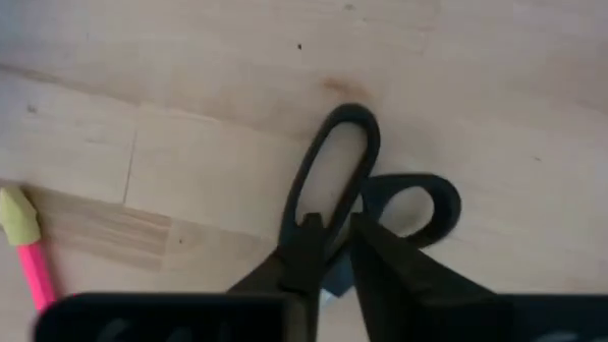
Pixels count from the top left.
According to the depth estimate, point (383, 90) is 0.147m from the camera.
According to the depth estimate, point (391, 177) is 0.140m from the camera.
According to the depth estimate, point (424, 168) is 0.154m from the camera.
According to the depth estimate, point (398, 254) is 0.072m from the camera.
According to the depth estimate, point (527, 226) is 0.162m from the camera.
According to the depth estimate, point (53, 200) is 0.144m from the camera.
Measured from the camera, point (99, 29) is 0.136m away.
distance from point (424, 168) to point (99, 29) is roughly 0.154m
